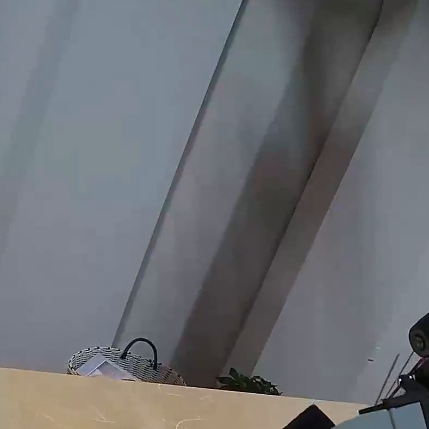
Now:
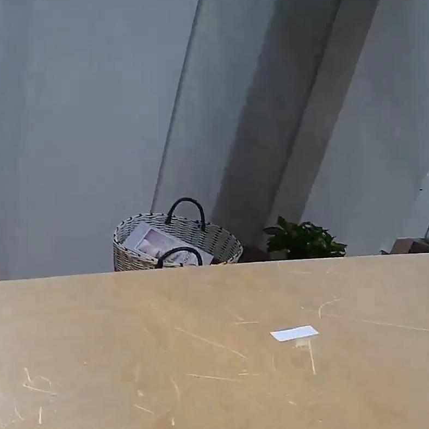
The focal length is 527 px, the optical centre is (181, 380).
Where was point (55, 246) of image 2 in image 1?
[17, 363]
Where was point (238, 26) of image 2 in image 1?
[211, 198]
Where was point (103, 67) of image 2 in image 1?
[85, 215]
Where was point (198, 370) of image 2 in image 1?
out of view
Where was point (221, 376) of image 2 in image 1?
out of view
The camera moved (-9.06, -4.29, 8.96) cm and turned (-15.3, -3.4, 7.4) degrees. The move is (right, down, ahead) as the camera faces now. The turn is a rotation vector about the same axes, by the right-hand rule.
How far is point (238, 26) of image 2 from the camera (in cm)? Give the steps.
Match in image 1: (211, 198)
Lens distortion: too large to triangulate
Depth ≈ 175.0 cm
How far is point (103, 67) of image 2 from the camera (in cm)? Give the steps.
Match in image 1: (85, 215)
Lens distortion: too large to triangulate
Depth ≈ 145.5 cm
